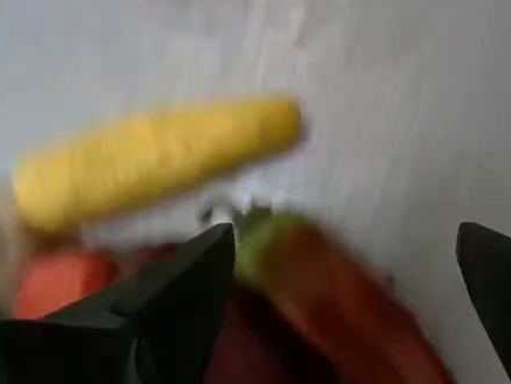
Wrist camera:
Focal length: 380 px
Compute the depth of the red pepper at (272, 264) in camera coordinates. Measure in millimeters. Return JSON.
=> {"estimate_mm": 139}
left/right distance from the fingertips to the red pepper at (272, 264)
Measure in millimeters. Return JSON. Positive means right.
=> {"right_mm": -24}
Given the wrist camera frame, should the end effector be moved up or down to point directly at the red pepper at (272, 264)? Return JSON.
=> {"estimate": "down"}
To aim straight at the yellow corn cob, how far up or down in the gripper's own frame should the gripper travel (millimeters)? Return JSON. Use signs: + is down.
=> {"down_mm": -11}
